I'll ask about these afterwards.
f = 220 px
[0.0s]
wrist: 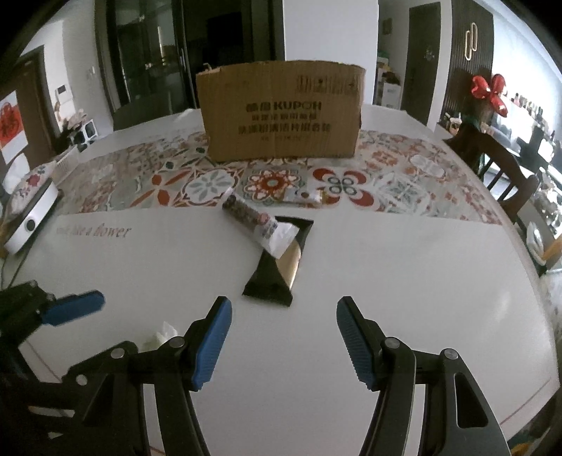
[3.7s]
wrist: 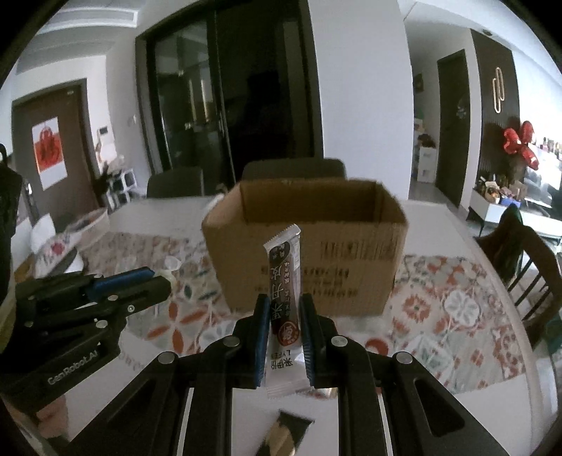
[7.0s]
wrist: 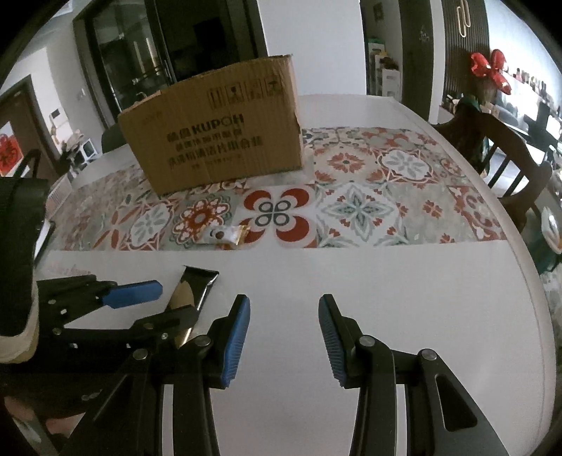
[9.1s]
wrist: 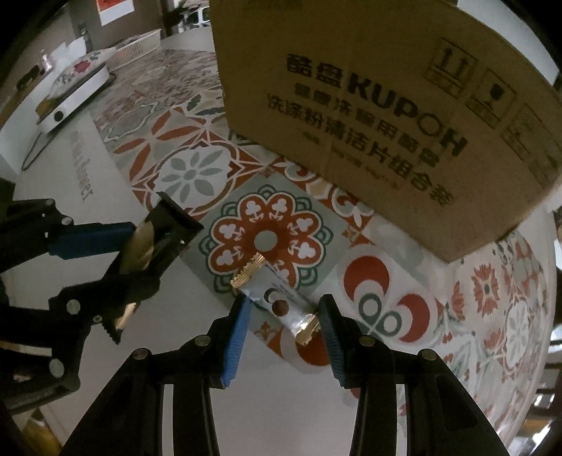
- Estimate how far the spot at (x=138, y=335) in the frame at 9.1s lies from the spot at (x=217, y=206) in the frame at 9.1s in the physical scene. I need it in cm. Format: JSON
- {"value_cm": 11}
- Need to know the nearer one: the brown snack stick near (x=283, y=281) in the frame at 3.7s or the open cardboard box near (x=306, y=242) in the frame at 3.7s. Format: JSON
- {"value": "brown snack stick"}
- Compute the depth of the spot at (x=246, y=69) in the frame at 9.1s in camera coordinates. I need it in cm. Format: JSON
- {"value_cm": 11}
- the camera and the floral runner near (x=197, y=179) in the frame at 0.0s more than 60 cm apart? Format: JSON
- {"value": false}
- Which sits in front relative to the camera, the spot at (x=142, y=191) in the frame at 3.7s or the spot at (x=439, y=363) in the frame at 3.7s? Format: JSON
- {"value": "spot at (x=439, y=363) in the frame at 3.7s"}
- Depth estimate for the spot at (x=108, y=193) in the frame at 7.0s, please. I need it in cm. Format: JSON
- {"value_cm": 38}
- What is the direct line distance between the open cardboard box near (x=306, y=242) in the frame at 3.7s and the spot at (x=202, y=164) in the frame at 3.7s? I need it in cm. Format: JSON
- {"value_cm": 177}
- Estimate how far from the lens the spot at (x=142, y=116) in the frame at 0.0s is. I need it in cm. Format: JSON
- {"value_cm": 68}
